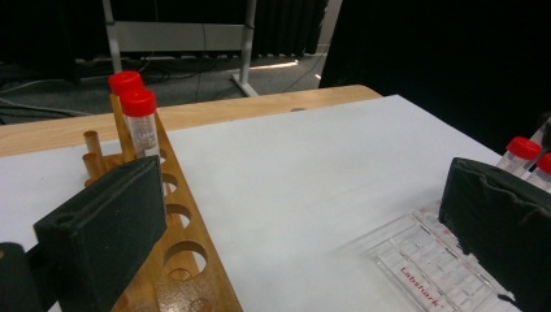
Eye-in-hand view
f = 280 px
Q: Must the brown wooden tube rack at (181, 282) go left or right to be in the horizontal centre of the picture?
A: right
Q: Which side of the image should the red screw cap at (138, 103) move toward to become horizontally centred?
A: right
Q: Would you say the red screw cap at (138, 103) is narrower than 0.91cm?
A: no
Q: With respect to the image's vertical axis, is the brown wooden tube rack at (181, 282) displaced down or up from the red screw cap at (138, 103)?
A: down
